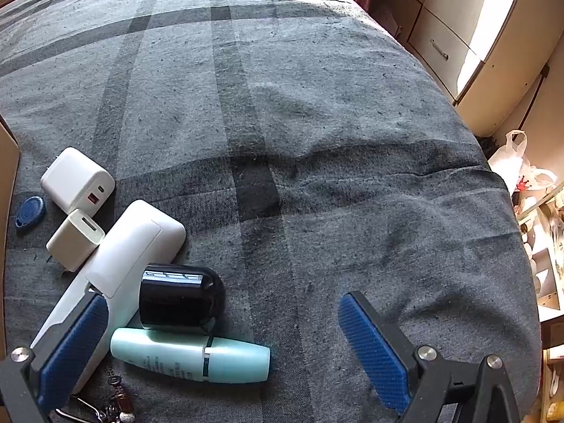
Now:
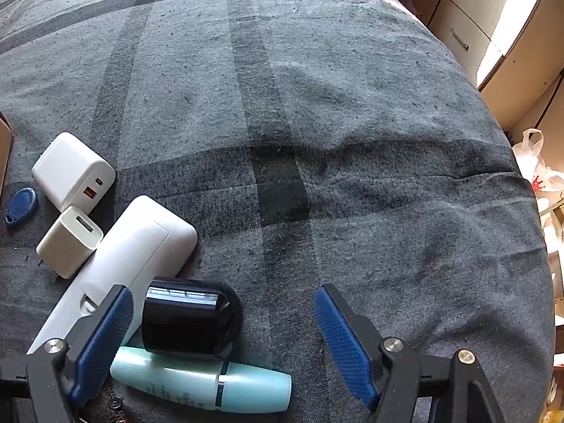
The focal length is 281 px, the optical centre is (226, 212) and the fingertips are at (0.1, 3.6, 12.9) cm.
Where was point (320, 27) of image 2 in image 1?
[295, 49]
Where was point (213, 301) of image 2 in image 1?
[198, 280]
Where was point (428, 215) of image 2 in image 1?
[390, 206]
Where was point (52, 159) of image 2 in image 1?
[59, 170]
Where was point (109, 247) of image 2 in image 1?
[109, 243]
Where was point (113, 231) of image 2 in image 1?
[113, 231]
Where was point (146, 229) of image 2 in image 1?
[141, 227]
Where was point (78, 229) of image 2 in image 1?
[84, 228]
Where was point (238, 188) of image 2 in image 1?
[220, 191]
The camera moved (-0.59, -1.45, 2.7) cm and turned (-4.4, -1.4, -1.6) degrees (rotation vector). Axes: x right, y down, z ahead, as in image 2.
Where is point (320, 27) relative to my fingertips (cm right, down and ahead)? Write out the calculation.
Same point in image 1: (295, 49)
Lens distortion: too large to triangulate
Depth ≈ 22.3 cm
Right of the camera ≈ 9.4 cm
Down from the camera ≈ -18.4 cm
Offset = (right, down, depth) - fingertips = (9.4, -18.4, 22.3) - (0.1, 3.6, 12.9) = (9.3, -22.0, 9.4) cm
If I closed now, would that point be between the fingertips? no
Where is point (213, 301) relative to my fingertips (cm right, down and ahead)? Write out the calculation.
Same point in image 1: (198, 280)
Lens distortion: small
Without the rotation = (198, 280) rotated by (4.4, 1.4, 1.6) degrees = (204, 257)
Disparity in y = 257 - 301 = -44 px
Pixels from centre = 257 - 212 = 45 px
Depth = (focal length × move down - pixels from centre × move ahead) / disparity = (281 × (-1.45) - 45 × 2.7) / (-44) = (-407.45 - 121.5) / (-44) = -528.95 / (-44) = 12.0 cm
Right of the camera = (x - centre x) × depth / focal length = (213 - 226) × 12.0 / 281 = -0.6 cm
Down from the camera = (y - centre y) × depth / focal length = (301 - 212) × 12.0 / 281 = 3.8 cm
Offset = (right, down, depth) - fingertips = (-0.6, 3.8, 12.0) - (0.1, 3.6, 12.9) = (-0.7, 0.2, -0.9) cm
If I closed now, would that point be between the fingertips? yes
